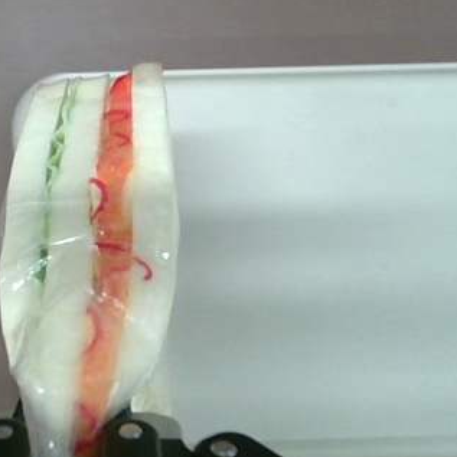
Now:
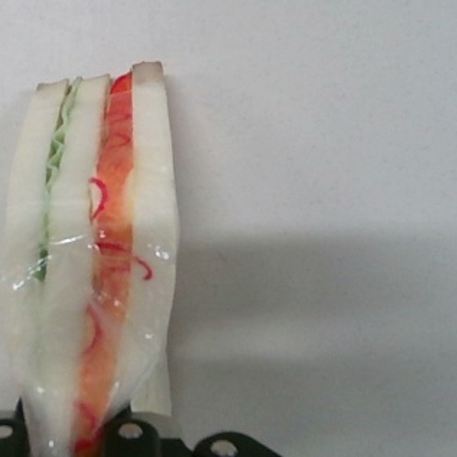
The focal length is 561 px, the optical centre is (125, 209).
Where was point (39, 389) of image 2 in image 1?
moved
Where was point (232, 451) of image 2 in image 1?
on the gripper
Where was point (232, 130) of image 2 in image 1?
[407, 192]
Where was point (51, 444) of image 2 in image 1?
moved
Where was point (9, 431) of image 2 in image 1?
on the gripper
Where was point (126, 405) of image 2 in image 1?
on the gripper
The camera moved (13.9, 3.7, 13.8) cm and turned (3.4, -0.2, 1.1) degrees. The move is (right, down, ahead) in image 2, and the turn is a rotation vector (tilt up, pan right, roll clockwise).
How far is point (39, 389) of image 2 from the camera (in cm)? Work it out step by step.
In image 1: it moved, so can't triangulate
Depth ≈ 12.6 cm
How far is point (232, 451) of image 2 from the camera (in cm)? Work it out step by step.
In image 1: it moves with the camera, so can't triangulate
Depth ≈ 10.8 cm
